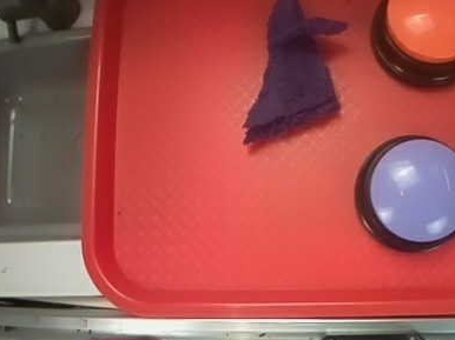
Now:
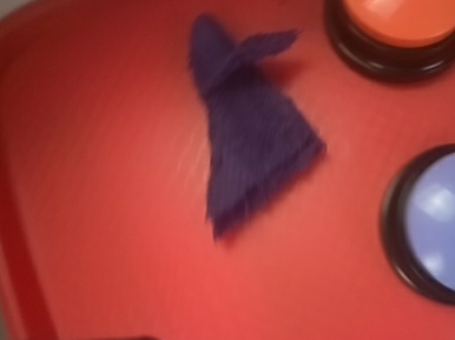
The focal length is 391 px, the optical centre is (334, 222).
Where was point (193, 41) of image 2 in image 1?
[277, 7]
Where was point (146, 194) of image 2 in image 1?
[208, 99]
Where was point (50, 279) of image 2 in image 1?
[122, 133]
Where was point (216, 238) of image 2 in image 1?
[245, 142]
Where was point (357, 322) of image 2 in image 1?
[318, 236]
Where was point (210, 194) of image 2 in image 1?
[251, 114]
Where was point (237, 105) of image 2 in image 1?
[291, 60]
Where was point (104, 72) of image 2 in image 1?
[209, 7]
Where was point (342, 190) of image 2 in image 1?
[341, 143]
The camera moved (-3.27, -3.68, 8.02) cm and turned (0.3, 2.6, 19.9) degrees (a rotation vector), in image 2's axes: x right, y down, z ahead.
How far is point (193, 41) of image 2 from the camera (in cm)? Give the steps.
Same point in image 1: (277, 7)
Lens distortion: too large to triangulate
Estimated depth: about 21.5 cm
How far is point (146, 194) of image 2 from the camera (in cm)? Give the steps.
Same point in image 1: (208, 99)
Lens distortion: small
With the camera's turn undone = (208, 99) rotated by (-0.3, -2.6, -19.9) degrees = (154, 153)
Disparity in y = 153 - 194 = -41 px
Pixels from centre = 153 - 222 = -69 px
Depth = (focal length * move down - pixels from centre * move ahead) / disparity = (391 * (-3.68) - (-69) * 8.02) / (-41) = (-1438.88 - (-553.38)) / (-41) = -885.5 / (-41) = 21.6 cm
